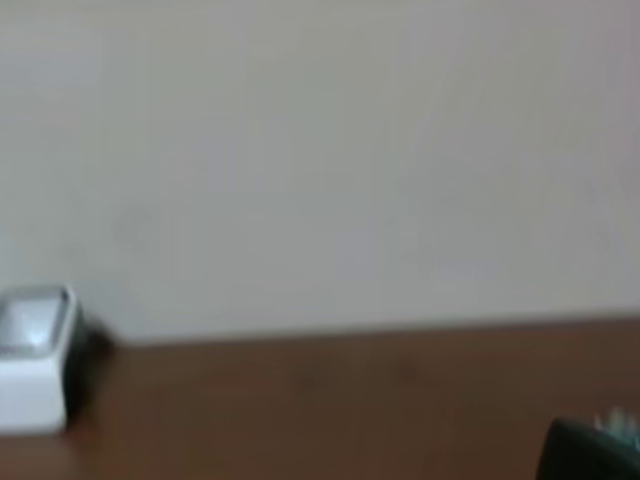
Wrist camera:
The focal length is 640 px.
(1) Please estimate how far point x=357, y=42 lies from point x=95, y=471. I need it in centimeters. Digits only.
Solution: 42.0
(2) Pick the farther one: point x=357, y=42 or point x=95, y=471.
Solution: point x=357, y=42
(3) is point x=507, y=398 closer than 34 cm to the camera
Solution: No
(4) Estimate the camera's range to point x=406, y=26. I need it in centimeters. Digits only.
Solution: 57.7
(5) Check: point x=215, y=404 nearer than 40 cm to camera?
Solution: No
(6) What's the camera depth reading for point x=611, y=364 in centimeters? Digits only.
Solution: 59.1
